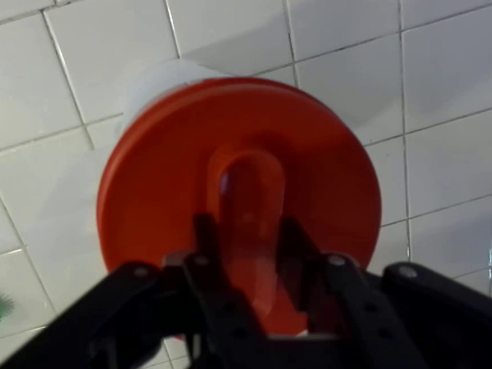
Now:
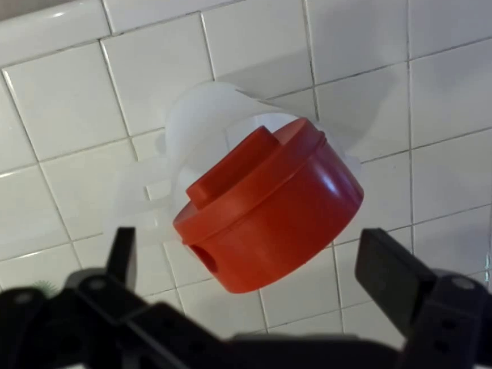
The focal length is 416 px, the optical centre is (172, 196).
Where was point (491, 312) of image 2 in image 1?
on the gripper
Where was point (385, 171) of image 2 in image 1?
[377, 159]
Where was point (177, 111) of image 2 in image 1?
[137, 94]
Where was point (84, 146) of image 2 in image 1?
[32, 136]
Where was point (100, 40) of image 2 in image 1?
[43, 11]
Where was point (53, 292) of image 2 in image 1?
[7, 303]
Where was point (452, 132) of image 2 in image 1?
[451, 113]
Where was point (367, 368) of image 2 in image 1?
on the gripper
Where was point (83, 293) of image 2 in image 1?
on the gripper
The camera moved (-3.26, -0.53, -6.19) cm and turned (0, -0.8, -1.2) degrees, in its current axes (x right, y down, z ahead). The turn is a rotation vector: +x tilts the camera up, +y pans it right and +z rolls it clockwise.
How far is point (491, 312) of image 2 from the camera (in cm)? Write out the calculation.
Match in image 1: it moves with the camera, so can't triangulate
Depth by eye ≈ 11.1 cm
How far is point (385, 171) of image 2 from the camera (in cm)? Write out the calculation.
Match in image 1: (377, 159)
Lens distortion: small
With the camera's turn undone = (377, 159) rotated by (0, 0.8, 1.2) degrees = (385, 163)
Disparity in y = 163 − 171 = -8 px, too small to triangulate
Depth by eye ≈ 53.3 cm
